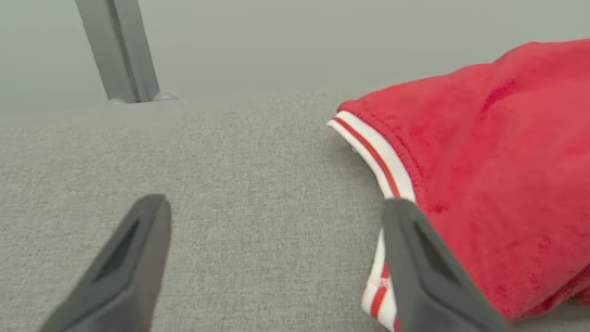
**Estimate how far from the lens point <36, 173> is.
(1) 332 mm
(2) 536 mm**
(1) 332 mm

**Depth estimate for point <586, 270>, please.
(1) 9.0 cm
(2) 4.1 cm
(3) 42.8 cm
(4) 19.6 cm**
(4) 19.6 cm

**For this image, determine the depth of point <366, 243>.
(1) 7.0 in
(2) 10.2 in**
(2) 10.2 in

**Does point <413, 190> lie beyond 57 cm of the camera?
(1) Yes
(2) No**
(2) No

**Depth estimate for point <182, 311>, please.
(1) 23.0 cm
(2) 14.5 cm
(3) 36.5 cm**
(1) 23.0 cm

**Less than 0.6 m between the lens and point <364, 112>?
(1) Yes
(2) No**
(1) Yes

